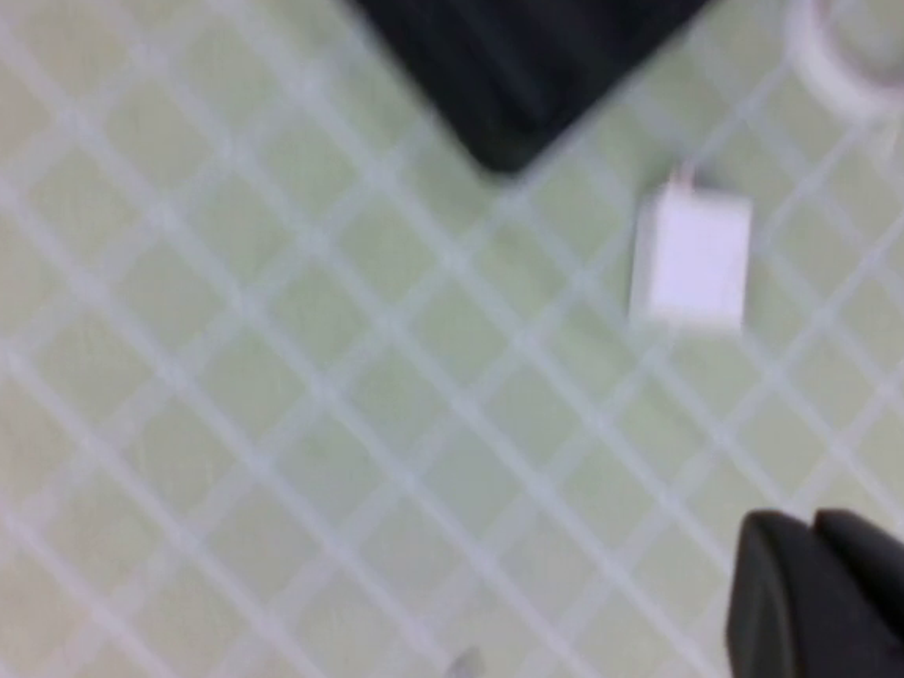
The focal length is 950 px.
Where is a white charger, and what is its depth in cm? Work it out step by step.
Position in the image: (692, 261)
Endpoints: (633, 243), (749, 256)
Apparent size = √((749 - 633)² + (256 - 243)²) = 117 px
Physical size ≈ 5.1 cm
Distance from the camera = focal length · physical size / apparent size = 950 · 5.1 / 117 = 41.4 cm
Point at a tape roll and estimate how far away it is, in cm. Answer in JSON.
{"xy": [856, 22], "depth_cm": 49.1}
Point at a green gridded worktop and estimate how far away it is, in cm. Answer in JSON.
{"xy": [242, 398], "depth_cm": 39.7}
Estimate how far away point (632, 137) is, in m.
0.453
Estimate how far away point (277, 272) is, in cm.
40.5
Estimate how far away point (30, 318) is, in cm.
38.0
